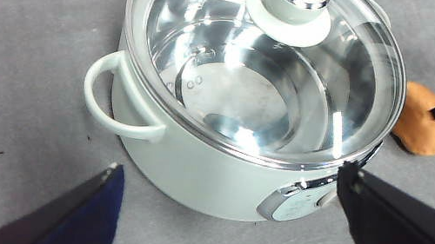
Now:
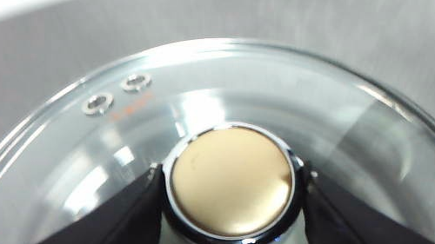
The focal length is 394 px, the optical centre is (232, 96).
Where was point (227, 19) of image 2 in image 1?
out of view
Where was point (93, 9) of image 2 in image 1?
out of view
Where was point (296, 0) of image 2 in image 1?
out of view
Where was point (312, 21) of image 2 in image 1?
out of view
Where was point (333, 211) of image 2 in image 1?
on the gripper
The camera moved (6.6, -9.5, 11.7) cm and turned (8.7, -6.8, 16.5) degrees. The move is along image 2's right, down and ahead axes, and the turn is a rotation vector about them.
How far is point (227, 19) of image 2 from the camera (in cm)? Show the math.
In image 1: out of view, so can't triangulate
Depth by eye ≈ 59.7 cm
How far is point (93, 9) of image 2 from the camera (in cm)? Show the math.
In image 1: out of view, so can't triangulate
Depth by eye ≈ 61.3 cm
